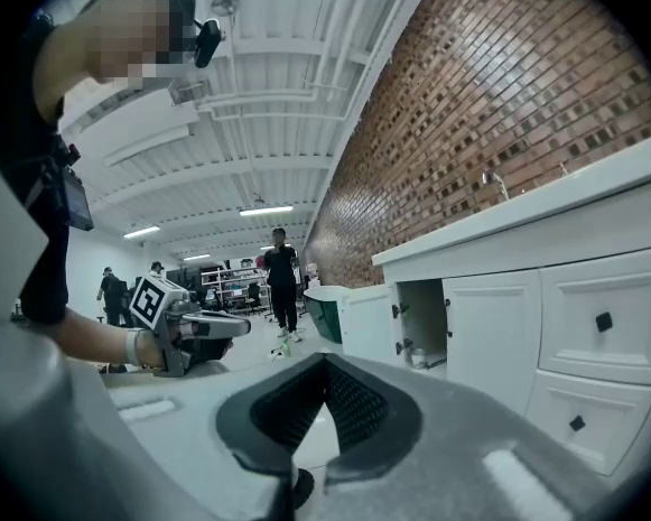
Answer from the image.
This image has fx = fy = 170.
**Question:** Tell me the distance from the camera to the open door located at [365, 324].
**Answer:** about 2 ft

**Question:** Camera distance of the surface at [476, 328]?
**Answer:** about 1 ft

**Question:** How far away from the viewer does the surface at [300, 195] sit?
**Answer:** about 13 ft

